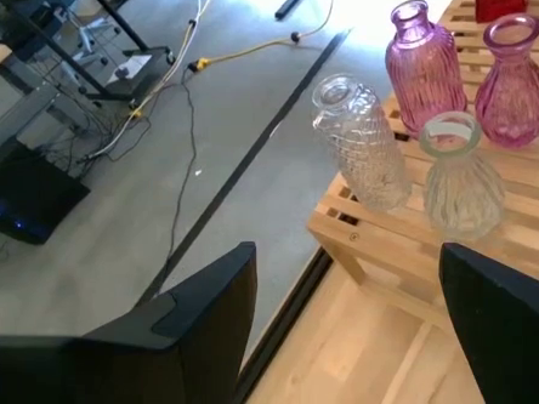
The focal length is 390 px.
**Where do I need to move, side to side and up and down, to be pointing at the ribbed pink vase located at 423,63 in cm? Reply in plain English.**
Move the gripper 8.1 cm to the right and 4.2 cm up.

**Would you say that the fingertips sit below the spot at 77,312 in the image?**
No.

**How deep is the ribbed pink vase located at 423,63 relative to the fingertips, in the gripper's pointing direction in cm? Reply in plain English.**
24.5 cm along the approach axis.

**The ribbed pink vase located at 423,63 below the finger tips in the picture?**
No.

